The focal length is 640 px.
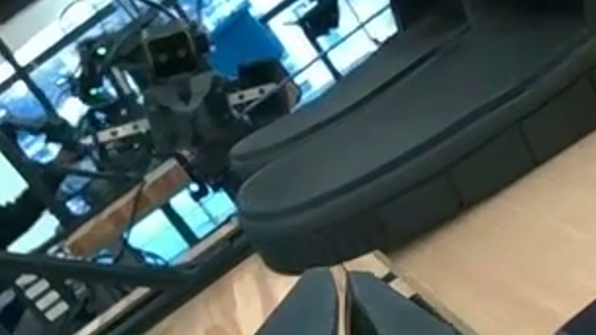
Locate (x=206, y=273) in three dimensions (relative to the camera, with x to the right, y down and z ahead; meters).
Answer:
(-0.113, 0.131, 0.785)

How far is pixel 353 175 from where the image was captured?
20.8 cm

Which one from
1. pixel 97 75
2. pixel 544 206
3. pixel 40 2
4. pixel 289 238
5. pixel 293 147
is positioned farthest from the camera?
pixel 40 2

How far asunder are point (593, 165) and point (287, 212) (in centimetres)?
9.5

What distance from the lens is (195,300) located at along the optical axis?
2.495 ft

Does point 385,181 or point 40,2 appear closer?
point 385,181

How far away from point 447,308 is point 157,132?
47.2cm

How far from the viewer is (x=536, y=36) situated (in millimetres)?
225

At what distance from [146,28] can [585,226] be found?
55.0 centimetres

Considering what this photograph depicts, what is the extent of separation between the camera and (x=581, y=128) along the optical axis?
201mm

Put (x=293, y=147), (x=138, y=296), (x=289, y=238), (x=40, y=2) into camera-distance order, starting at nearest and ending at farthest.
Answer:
(x=289, y=238) → (x=293, y=147) → (x=138, y=296) → (x=40, y=2)

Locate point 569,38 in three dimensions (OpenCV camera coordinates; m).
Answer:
(0.085, -0.040, 0.202)

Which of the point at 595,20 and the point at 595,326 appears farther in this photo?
the point at 595,20

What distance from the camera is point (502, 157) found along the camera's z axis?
7.86 inches

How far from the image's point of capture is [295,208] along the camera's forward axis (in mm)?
212

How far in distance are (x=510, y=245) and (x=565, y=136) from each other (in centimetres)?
4.8

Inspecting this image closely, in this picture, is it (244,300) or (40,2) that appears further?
(40,2)

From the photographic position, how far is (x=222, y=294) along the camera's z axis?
72.4cm

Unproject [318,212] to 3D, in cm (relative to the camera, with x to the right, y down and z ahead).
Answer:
(0.7, 1.5, 20.8)

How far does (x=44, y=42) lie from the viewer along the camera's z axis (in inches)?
155.51

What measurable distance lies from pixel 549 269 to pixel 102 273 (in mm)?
668

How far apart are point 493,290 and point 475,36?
0.143 metres

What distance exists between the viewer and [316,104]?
0.334m
